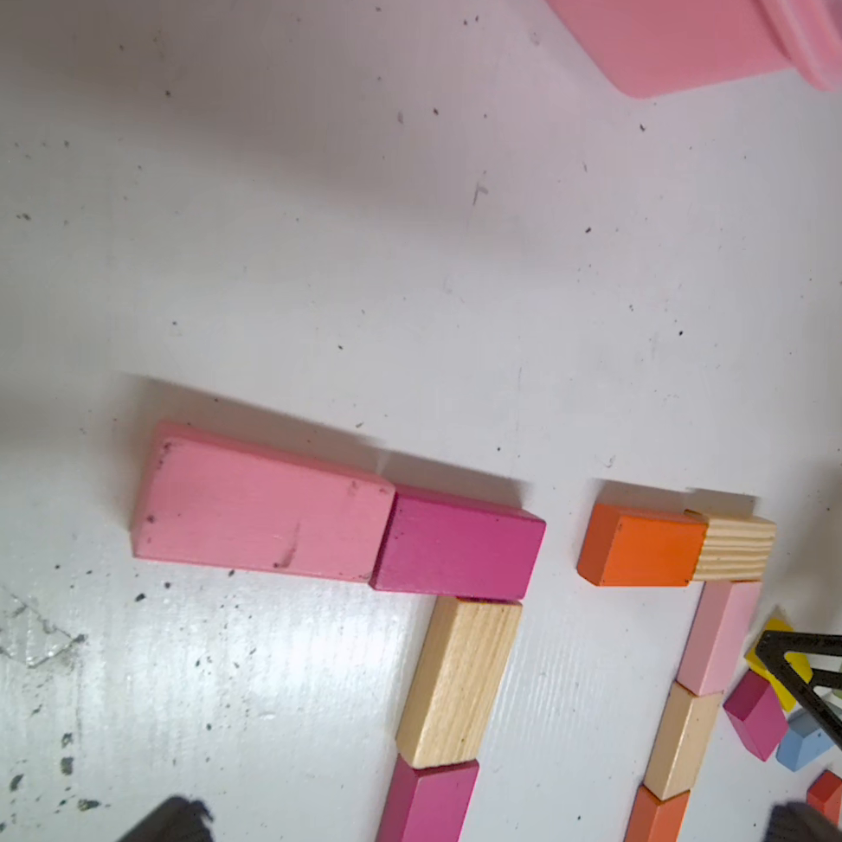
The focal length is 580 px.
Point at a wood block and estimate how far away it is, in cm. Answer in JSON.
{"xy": [455, 678], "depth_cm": 20.1}
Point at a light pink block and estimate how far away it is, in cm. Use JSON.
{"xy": [721, 626], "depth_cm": 29.4}
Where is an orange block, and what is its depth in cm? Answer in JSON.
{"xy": [640, 548], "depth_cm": 23.7}
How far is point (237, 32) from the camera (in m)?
0.127
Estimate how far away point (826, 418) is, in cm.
32.2
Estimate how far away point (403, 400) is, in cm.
17.5
